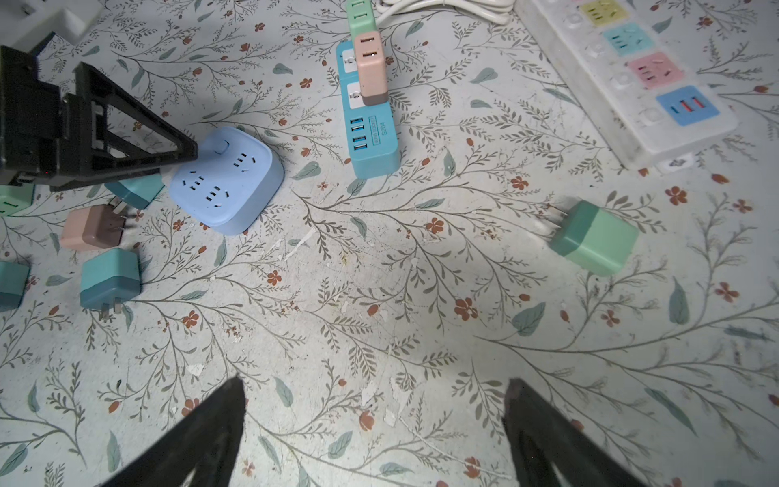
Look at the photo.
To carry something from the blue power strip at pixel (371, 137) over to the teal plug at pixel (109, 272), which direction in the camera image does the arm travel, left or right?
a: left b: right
a
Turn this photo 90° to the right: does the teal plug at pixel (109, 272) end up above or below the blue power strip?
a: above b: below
a
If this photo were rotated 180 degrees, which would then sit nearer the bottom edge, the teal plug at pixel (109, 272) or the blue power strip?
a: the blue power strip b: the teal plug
a
